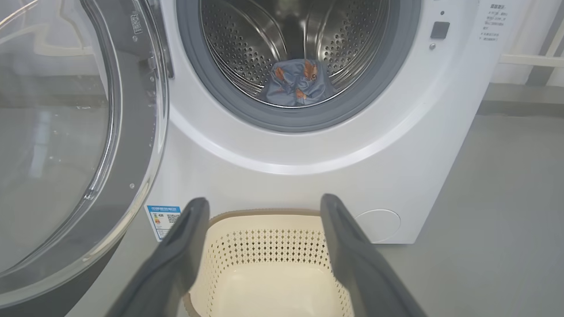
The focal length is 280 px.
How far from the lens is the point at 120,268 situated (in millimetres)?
565

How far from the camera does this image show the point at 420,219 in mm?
569

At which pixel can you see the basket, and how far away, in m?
[273,279], 0.563 m

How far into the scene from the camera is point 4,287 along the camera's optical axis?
5.54 inches

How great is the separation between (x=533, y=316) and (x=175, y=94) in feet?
2.42

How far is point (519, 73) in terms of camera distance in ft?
4.35

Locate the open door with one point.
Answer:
[19, 143]

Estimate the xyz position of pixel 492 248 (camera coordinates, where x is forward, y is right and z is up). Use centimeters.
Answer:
(63.2, 47.2, -20.2)

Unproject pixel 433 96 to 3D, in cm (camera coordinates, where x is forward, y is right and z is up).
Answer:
(42.5, 22.8, 9.3)

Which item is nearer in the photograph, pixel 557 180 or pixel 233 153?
pixel 233 153

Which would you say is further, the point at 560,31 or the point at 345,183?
the point at 560,31

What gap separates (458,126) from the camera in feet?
1.47

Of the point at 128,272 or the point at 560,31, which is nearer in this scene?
the point at 128,272

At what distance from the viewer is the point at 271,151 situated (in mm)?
488

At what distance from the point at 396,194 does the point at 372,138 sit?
0.13 m

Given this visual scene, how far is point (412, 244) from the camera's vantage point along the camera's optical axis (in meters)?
0.64

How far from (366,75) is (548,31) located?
130.7cm

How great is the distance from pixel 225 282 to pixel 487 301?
0.50 meters

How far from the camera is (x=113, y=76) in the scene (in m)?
0.28
